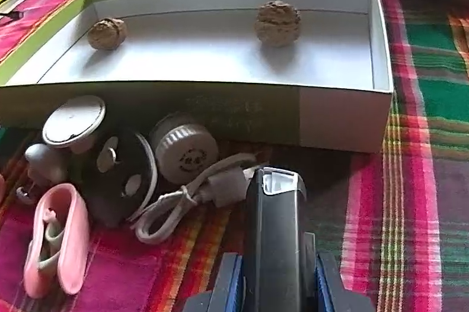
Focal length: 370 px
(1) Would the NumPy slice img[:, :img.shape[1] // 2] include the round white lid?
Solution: yes
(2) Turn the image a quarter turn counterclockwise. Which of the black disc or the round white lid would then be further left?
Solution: the round white lid
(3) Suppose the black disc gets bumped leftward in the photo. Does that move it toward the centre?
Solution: no
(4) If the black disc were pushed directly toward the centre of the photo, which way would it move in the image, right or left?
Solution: right
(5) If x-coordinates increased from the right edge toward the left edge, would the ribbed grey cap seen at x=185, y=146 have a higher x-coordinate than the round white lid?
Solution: no
